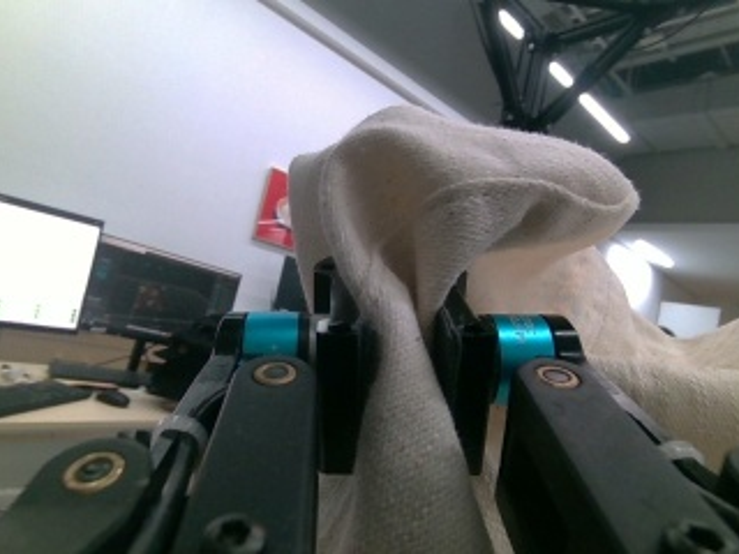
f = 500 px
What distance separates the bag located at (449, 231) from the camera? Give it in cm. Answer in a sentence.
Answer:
Measured from the camera, the bag located at (449, 231) is 10.2 cm away.
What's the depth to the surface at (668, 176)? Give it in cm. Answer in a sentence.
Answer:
The surface at (668, 176) sits 546.0 cm from the camera.
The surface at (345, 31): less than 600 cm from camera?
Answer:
yes
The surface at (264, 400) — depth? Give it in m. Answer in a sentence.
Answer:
Seen from the camera, the surface at (264, 400) lies at a depth of 0.069 m.
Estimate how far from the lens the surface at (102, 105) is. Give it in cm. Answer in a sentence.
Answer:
Seen from the camera, the surface at (102, 105) lies at a depth of 257.1 cm.
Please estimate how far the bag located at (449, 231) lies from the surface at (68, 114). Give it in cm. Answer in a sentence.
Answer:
Measured point to point, the bag located at (449, 231) and the surface at (68, 114) are 295.8 cm apart.
